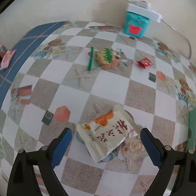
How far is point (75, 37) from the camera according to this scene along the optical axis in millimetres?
251

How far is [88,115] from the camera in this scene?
0.522 feet

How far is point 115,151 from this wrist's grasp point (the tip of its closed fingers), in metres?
0.05

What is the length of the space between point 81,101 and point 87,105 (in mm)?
13

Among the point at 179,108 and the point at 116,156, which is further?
the point at 179,108

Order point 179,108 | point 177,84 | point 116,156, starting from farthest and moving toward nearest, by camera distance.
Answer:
point 177,84, point 179,108, point 116,156

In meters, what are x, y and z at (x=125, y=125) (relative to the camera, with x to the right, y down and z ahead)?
(0.041, 0.042, 0.133)

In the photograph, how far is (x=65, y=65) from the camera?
0.662ft

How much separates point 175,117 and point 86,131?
0.646ft

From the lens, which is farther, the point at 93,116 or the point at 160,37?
the point at 160,37

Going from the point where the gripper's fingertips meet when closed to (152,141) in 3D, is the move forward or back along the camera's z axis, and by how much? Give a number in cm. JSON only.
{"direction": "back", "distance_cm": 5.6}

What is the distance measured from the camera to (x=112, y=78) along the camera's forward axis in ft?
0.62

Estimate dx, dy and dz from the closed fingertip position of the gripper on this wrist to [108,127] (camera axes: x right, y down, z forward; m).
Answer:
(0.005, 0.002, 0.005)

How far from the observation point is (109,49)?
19.2 centimetres

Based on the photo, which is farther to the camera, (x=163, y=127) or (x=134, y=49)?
(x=134, y=49)

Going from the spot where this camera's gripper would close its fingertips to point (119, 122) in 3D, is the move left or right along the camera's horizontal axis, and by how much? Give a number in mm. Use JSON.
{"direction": "right", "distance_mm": 23}

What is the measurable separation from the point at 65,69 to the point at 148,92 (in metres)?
0.19

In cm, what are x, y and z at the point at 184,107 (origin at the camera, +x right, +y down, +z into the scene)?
(22.6, 2.2, 16.4)

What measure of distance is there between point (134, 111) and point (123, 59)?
133mm

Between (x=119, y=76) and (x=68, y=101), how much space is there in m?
0.12

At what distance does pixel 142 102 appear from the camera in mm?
169

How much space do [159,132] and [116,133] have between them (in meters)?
0.10

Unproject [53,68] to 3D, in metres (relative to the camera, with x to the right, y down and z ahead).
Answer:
(-0.110, -0.073, 0.200)

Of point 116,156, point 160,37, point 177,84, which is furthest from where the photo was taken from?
point 160,37

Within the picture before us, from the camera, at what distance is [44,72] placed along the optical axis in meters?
0.20

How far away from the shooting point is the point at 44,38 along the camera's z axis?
267 mm

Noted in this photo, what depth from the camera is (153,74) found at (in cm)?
19.7
